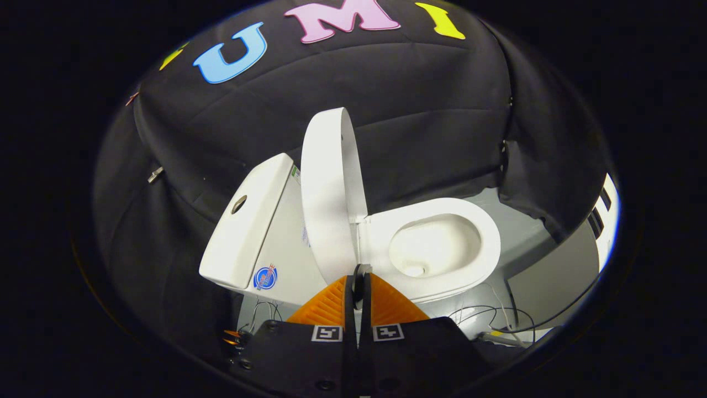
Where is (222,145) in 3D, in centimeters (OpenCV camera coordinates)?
(-53.7, -28.0, 53.5)

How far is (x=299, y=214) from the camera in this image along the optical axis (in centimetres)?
40.9

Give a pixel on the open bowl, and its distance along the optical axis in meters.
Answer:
(436, 246), 0.523 meters

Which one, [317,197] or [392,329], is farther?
[317,197]

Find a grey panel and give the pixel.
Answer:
[558, 276]

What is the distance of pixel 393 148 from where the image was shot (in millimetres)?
692

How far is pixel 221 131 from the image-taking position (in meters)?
0.49

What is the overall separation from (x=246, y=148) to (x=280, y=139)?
0.15 meters

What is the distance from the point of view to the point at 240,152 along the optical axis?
58.7cm

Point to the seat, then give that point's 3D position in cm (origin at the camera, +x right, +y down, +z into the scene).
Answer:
[486, 232], at (35.6, 8.3, 40.4)

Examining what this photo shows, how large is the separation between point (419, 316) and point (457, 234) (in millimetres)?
502

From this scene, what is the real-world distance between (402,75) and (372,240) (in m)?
0.64

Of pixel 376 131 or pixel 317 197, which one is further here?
pixel 376 131

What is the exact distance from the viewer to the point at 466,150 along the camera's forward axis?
73.2 centimetres

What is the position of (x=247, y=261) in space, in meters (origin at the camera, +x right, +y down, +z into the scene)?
(-0.164, 0.094, 0.222)

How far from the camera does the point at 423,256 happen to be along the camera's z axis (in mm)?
527

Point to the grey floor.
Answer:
(525, 237)

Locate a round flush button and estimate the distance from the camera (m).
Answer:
(238, 204), 0.308 m

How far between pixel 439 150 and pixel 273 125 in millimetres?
694

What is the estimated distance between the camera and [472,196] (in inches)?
36.71

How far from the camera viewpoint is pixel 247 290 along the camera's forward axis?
0.20 m

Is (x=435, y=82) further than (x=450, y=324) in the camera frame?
Yes
